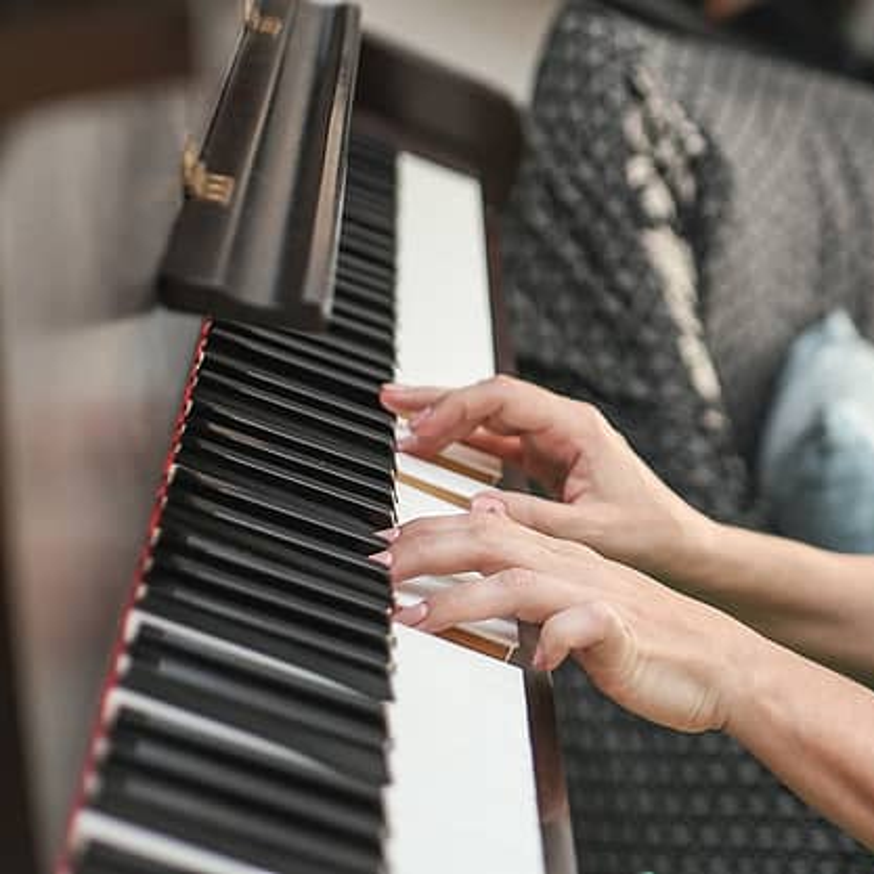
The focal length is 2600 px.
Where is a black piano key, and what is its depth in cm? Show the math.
Pixel: (242, 778)
Edges: (110, 730), (382, 831)
Span in the image = √((382 − 110)² + (831 − 730)²) = 290 px
Physical span ≈ 8.5 cm
Distance from the camera = focal length × physical span / span in the image = 2600 × 8.5 / 290 = 76.2 cm
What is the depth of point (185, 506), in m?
0.843
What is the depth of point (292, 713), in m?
0.792
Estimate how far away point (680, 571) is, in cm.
103.1
